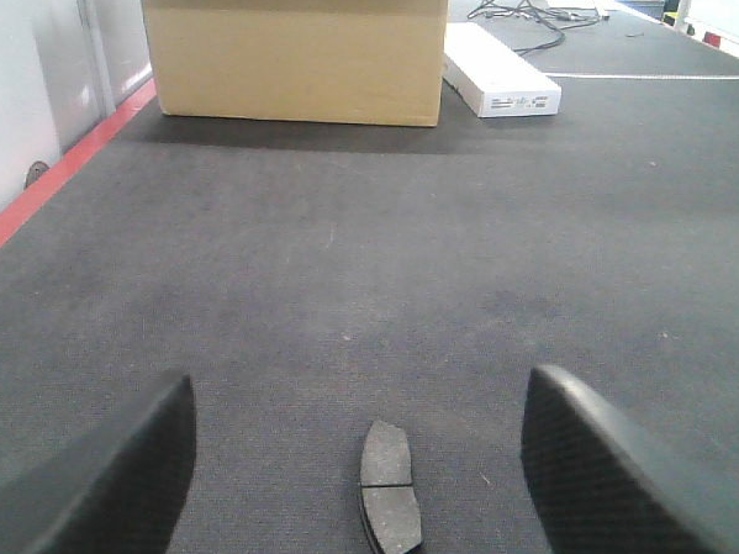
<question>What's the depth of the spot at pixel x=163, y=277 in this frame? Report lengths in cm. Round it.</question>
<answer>I'd estimate 59 centimeters.</answer>
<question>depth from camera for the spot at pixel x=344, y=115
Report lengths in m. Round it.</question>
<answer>Somewhere near 0.97 meters.</answer>
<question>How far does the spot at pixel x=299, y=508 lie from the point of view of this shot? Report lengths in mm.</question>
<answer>I'd say 383 millimeters.</answer>
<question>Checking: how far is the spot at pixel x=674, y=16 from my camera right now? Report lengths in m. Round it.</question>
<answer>That's 1.82 meters.</answer>
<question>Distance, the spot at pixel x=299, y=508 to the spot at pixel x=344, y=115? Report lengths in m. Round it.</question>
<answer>Estimated: 0.71 meters.</answer>
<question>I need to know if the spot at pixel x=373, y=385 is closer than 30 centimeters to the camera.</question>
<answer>No</answer>
